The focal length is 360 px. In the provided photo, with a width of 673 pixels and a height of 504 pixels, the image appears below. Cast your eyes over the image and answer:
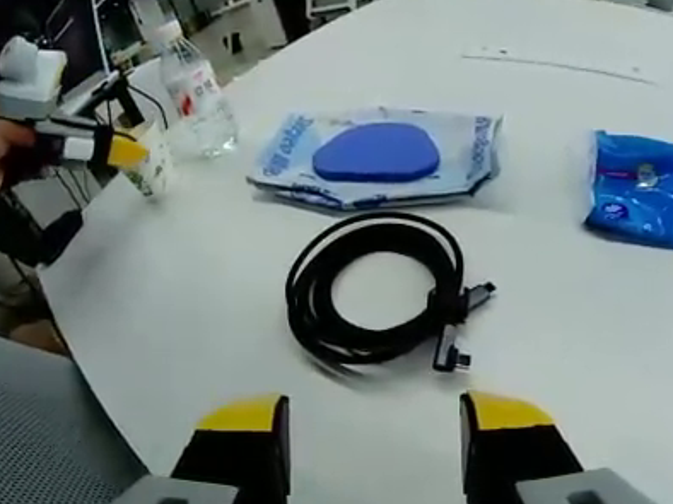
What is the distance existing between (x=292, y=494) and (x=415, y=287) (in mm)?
132

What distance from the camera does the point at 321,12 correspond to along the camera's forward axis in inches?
97.95

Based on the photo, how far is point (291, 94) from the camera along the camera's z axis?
0.477 m

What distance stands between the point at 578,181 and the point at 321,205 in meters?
0.197

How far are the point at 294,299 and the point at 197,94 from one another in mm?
276

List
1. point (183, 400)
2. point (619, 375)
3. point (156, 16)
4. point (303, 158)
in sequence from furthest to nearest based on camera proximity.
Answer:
point (156, 16)
point (303, 158)
point (183, 400)
point (619, 375)

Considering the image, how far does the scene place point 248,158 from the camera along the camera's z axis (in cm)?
38.0

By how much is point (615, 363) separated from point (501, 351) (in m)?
0.062

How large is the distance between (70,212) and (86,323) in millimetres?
267

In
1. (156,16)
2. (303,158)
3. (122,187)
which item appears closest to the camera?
(303,158)

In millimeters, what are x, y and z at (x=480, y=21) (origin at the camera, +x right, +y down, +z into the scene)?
(257, -430, 533)

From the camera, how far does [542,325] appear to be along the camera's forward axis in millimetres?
163

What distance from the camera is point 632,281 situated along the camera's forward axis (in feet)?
0.513

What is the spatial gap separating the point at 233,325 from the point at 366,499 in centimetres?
13.8

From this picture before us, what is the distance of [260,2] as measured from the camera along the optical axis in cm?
329.0

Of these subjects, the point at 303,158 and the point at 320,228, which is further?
the point at 303,158

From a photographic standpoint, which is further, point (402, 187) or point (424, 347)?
point (402, 187)

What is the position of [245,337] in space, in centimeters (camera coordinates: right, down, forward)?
(-5.8, 5.3, 21.9)

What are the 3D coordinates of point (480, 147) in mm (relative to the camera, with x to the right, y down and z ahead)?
(105, -77, 243)

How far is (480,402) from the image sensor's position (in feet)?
0.305

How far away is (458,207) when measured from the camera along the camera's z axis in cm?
23.8

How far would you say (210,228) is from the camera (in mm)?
312

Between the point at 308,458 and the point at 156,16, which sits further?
the point at 156,16
